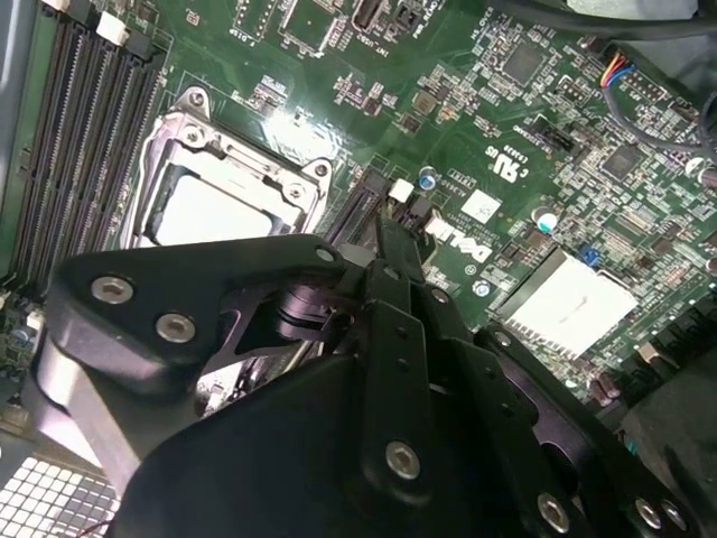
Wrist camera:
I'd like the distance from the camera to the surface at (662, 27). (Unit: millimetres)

Around 142 mm.

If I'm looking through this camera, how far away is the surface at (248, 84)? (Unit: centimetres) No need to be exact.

Around 17 cm.

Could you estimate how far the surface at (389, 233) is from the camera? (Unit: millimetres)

Around 156 mm.

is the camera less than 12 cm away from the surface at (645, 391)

No.

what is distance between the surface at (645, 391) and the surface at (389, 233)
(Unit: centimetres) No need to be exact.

Around 17 cm.

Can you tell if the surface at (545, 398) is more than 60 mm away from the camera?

Yes.

